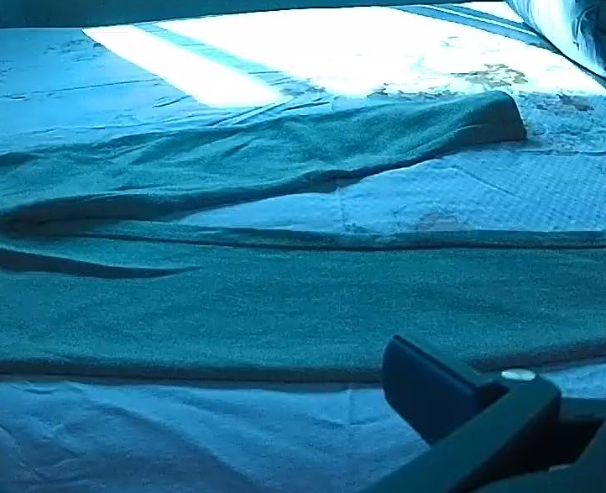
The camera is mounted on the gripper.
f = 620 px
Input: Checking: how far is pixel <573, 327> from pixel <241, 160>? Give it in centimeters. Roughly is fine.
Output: I'd say 42 cm.
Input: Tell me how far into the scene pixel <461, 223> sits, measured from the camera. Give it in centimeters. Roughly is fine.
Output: About 56 cm.
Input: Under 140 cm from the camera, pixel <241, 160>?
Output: yep
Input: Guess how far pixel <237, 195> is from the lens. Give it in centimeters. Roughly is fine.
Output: Looks like 63 cm.
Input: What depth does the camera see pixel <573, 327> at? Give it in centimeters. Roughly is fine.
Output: About 44 cm.
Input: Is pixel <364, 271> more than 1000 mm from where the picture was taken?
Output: nope
